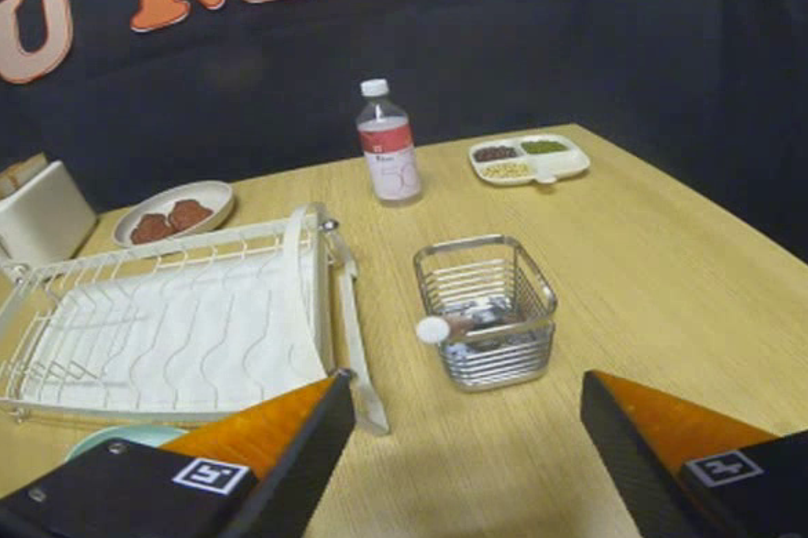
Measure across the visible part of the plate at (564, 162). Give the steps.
Actual size: about 15.7 cm
Opposite edges: (473, 166), (582, 151)
Size in pixels = sqrt((582 - 473)^2 + (166 - 151)^2) = 110 px
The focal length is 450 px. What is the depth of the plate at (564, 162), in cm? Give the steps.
Depth = focal length * actual size / size in pixels = 450 * 15.7 / 110 = 64.2 cm
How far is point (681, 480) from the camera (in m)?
0.073
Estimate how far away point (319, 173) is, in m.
0.681
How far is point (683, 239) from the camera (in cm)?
44.6
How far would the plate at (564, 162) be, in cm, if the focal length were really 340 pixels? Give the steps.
Depth = focal length * actual size / size in pixels = 340 * 15.7 / 110 = 48.5 cm
